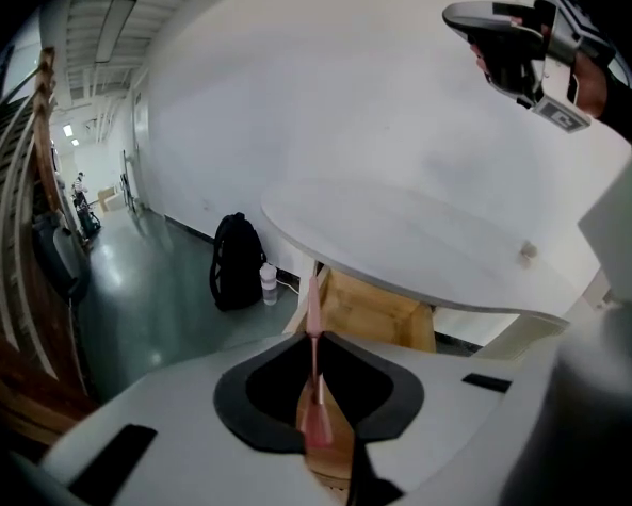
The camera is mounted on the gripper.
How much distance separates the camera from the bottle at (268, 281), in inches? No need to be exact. 35 inches
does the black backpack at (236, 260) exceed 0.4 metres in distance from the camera yes
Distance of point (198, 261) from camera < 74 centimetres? no
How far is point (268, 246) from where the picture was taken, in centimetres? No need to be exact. 109 centimetres
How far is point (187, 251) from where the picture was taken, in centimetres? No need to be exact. 132 centimetres
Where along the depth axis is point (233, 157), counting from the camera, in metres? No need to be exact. 0.84 metres
